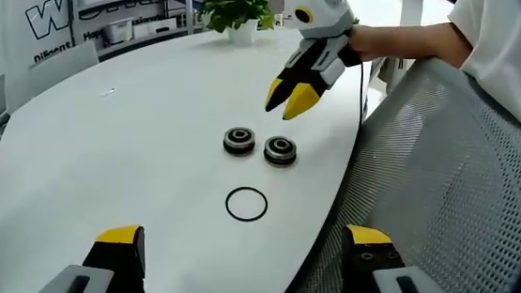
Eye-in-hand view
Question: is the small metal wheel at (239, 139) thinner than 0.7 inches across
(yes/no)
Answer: no

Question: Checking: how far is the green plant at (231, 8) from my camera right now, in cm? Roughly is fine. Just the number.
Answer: 74

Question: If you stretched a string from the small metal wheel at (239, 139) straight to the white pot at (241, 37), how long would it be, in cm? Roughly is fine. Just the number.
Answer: 76

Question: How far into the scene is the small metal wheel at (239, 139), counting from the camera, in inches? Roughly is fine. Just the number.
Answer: 10

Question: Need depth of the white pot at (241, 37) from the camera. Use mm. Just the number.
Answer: 845

